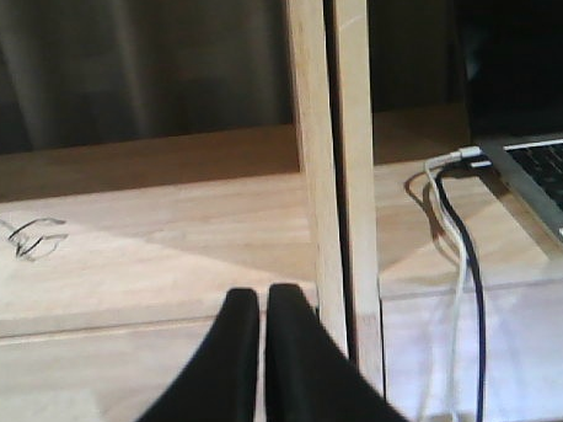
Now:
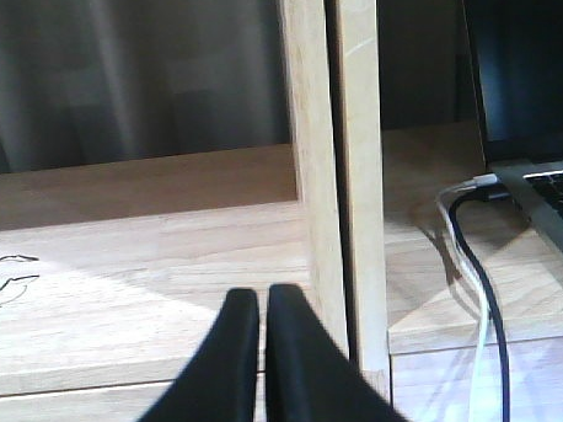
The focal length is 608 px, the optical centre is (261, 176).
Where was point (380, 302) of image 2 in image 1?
[371, 250]
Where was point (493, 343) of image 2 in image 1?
[471, 290]
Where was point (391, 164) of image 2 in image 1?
[386, 141]
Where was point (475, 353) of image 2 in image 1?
[455, 298]
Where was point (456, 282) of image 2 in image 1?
[440, 237]
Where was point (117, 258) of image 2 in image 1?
[136, 222]
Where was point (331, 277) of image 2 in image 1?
[328, 226]
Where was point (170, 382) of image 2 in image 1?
[186, 321]
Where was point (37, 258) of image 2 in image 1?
[65, 221]
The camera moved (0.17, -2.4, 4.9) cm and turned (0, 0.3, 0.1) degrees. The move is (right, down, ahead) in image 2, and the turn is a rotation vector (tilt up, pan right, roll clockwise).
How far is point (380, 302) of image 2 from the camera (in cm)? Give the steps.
Same point in image 1: (371, 250)
Lens distortion: small
Corrected for the turn = (371, 250) rotated by (0, -0.3, -0.1) degrees = (368, 250)
Disparity in y = 250 - 302 = -52 px
Pixels from centre = 250 - 176 = 74 px
Depth = (focal length · move down - pixels from centre · move ahead) / disparity = (608 · (-2.4) - 74 · 4.9) / (-52) = (-1459.2 - 362.6) / (-52) = -1821.8 / (-52) = 35.0 cm
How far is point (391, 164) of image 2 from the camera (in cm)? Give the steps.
Same point in image 1: (386, 141)
Lens distortion: small
Corrected for the turn = (386, 141) rotated by (0, -0.3, -0.1) degrees = (383, 141)
Disparity in y = 141 - 164 = -23 px
Pixels from centre = 141 - 176 = -35 px
Depth = (focal length · move down - pixels from centre · move ahead) / disparity = (608 · (-2.4) - (-35) · 4.9) / (-23) = (-1459.2 - (-171.5)) / (-23) = -1287.7 / (-23) = 56.0 cm
